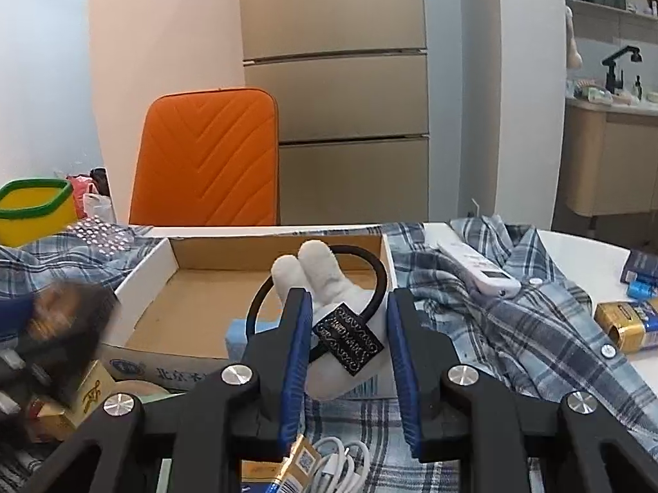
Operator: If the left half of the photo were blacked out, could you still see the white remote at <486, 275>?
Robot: yes
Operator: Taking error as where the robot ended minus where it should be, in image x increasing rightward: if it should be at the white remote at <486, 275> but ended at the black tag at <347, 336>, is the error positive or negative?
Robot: negative
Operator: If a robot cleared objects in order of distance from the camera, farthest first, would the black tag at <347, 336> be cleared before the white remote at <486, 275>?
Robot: no
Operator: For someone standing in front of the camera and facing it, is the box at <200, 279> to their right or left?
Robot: right
